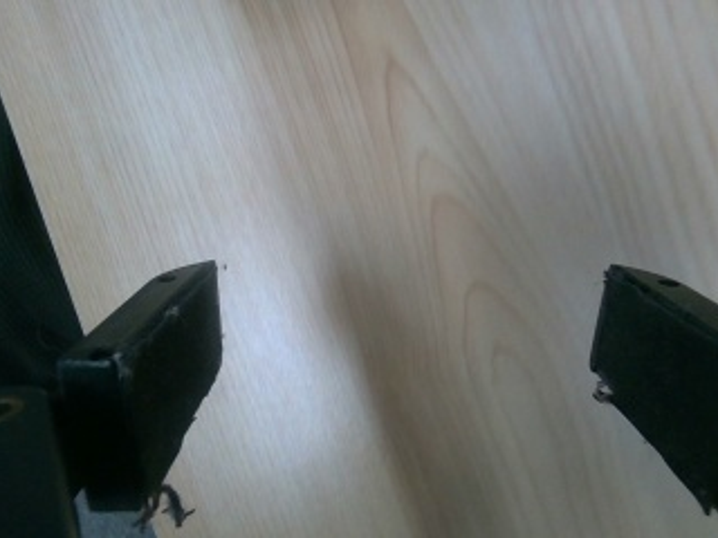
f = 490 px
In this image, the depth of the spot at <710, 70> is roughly 151 mm.
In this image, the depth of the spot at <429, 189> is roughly 155 mm.
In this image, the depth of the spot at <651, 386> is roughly 81 mm.
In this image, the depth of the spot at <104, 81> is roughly 162 mm.
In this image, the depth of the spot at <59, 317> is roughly 211 mm.
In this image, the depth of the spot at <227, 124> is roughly 159 mm.
